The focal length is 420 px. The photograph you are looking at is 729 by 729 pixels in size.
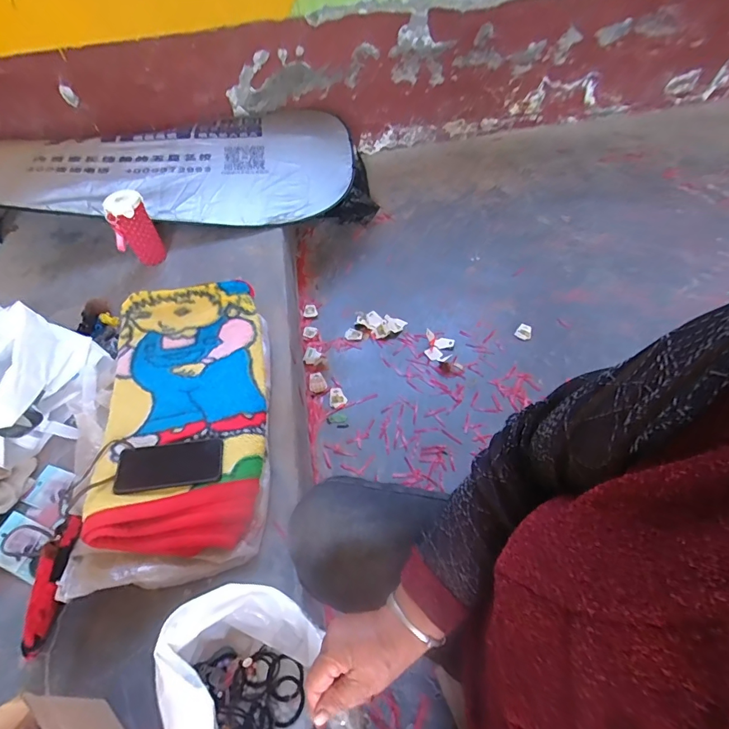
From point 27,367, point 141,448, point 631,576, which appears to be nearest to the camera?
point 631,576

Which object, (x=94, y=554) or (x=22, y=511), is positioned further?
(x=22, y=511)

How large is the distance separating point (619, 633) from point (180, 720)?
0.475 meters

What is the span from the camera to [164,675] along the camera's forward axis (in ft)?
1.559

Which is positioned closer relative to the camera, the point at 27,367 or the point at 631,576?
the point at 631,576

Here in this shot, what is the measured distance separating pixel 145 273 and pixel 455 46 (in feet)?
5.352

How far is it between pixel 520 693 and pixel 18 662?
28.64 inches

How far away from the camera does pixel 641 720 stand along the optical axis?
206 mm

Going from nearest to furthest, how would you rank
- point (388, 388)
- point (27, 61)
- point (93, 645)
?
point (93, 645), point (388, 388), point (27, 61)

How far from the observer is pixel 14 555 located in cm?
69.8

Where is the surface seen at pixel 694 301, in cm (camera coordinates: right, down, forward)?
(97.6, -18.8, 124.5)

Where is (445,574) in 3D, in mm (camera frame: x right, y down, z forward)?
(77, 199, 397)

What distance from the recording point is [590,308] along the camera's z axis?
1271 mm

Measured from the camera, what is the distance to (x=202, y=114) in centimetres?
187.2

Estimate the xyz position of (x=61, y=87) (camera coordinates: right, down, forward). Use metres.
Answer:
(-1.191, -1.088, 1.650)

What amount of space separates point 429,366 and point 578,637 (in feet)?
3.038

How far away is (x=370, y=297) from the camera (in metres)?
1.400

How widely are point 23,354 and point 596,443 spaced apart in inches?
37.66

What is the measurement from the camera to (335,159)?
5.052 feet

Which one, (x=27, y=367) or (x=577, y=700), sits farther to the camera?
(x=27, y=367)

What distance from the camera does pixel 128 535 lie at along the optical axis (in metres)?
0.625

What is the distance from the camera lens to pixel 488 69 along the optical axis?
1.878 metres

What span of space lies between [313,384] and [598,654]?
36.67 inches
